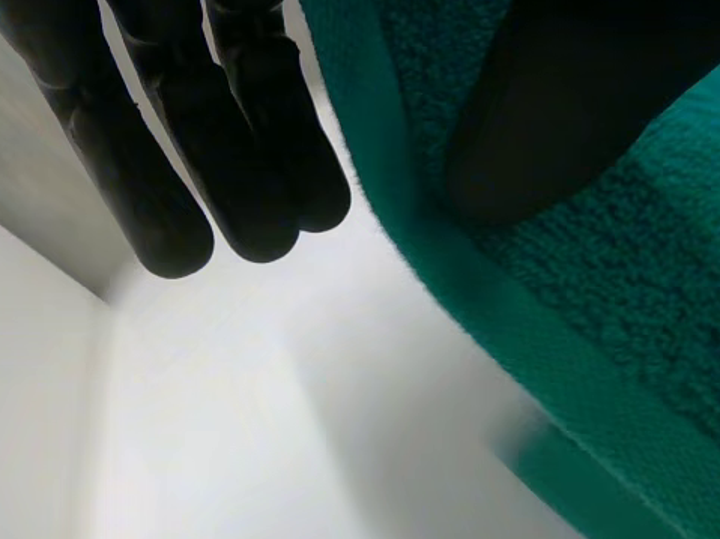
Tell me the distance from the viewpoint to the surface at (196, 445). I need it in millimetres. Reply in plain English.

415 mm from the camera.

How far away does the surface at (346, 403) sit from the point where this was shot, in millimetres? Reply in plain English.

The surface at (346, 403) sits about 358 mm away.

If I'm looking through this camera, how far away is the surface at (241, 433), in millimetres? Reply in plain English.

That's 396 mm.

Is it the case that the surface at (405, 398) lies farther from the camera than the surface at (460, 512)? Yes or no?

yes

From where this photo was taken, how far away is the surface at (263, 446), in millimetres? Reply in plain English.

The camera is 374 mm from the surface at (263, 446).

